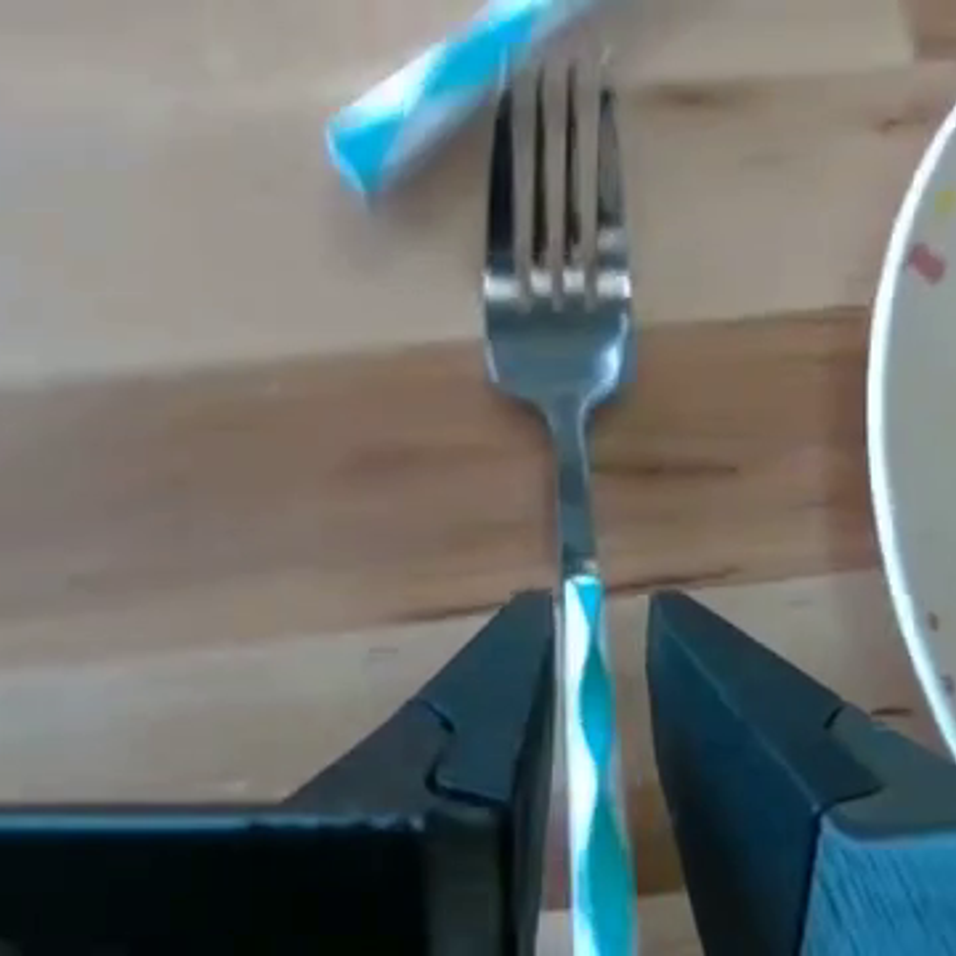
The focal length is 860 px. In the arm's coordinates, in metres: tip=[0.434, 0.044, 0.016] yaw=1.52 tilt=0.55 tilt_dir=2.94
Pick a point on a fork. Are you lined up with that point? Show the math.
Fork: at (558, 304)
Where the gripper would land: (594, 637)
Gap right in the image: about -0.006 m
Gap up in the image: about 0.053 m
Image right, in the arm's axes = (cos(yaw), sin(yaw)) = (cos(1.52), sin(1.52)) = (0.051, 0.999)
Image up, in the arm's axes = (-sin(yaw), cos(yaw)) = (-0.999, 0.051)
Move = gap right * image right + gap up * image up = -0.006 * (0.051, 0.999) + 0.053 * (-0.999, 0.051) = (-0.053, -0.003) m
Goal = tip + move = (0.434, 0.044) + (-0.053, -0.003) = (0.381, 0.041) m
Distance to move = sqrt((-0.053)^2 + (-0.003)^2) = 0.053 m
Lined up (within 0.02 m)? 0.053 >= 0.02, so no
